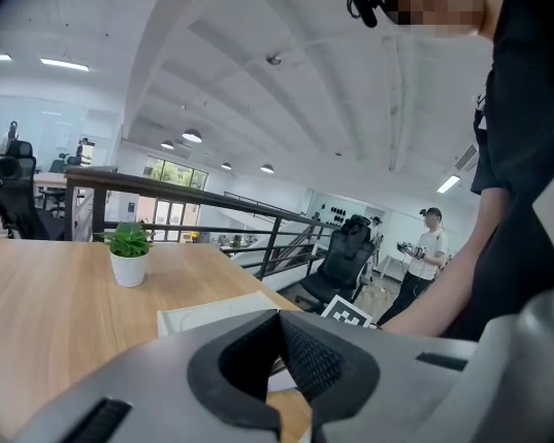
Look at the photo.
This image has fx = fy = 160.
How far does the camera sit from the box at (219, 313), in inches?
about 10.7 in
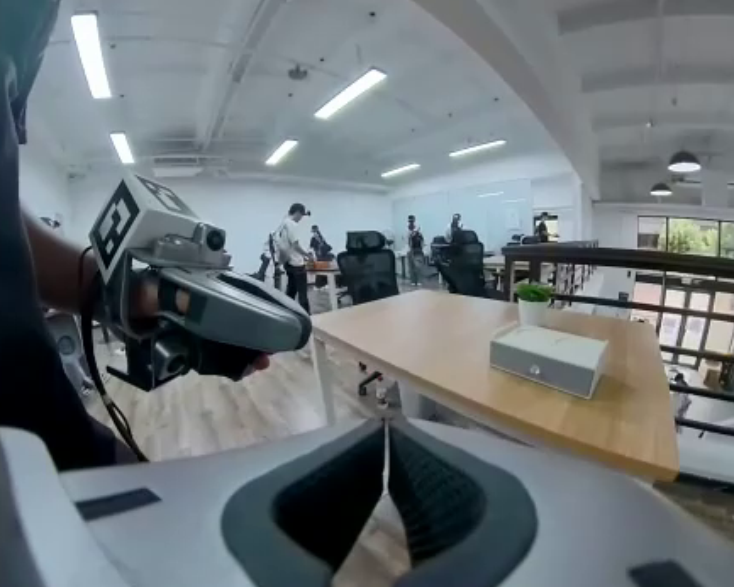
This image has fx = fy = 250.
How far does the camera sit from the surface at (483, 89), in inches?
about 127.8 in
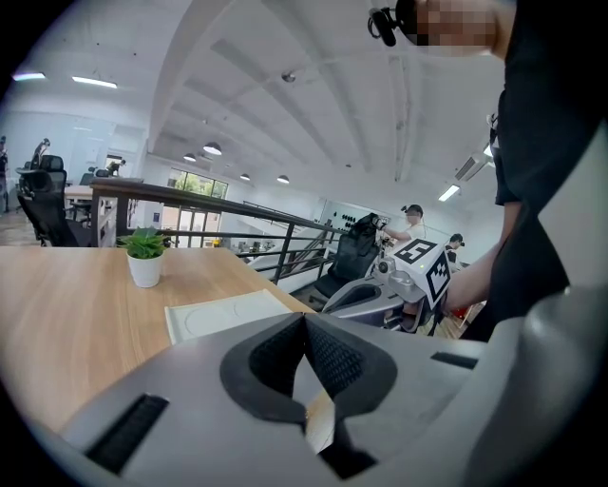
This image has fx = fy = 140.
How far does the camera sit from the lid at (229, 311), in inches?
about 10.6 in
